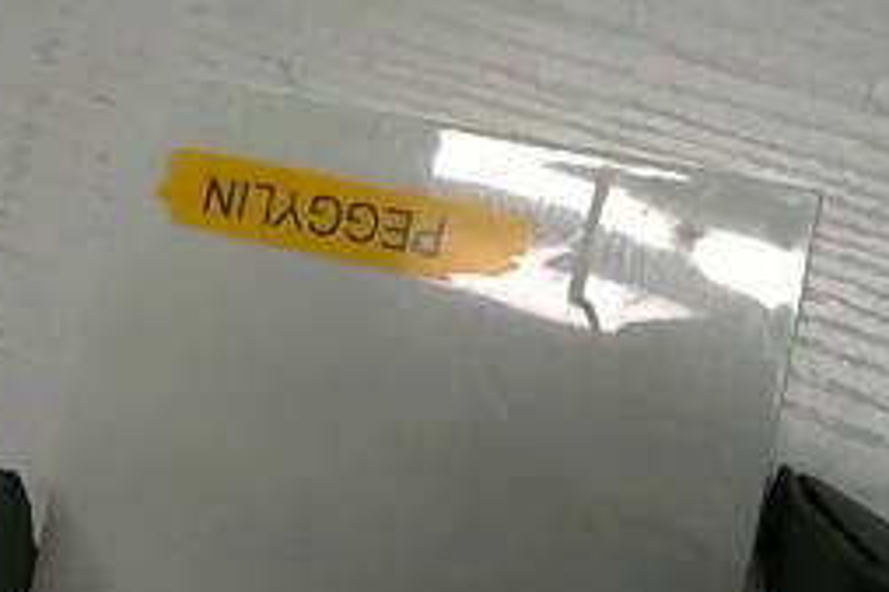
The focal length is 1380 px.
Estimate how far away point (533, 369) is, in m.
0.153
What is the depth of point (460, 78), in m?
0.156
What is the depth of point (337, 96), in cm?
15.8
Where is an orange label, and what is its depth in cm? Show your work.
Pixel: (418, 232)
Opposite edges: (163, 184), (524, 255)
Apparent span = √((524 − 163)² + (255 − 184)²) = 368 px
Real span ≈ 4.3 cm
Depth = focal length × real span / apparent span = 1380 × 4.3 / 368 = 16.1 cm
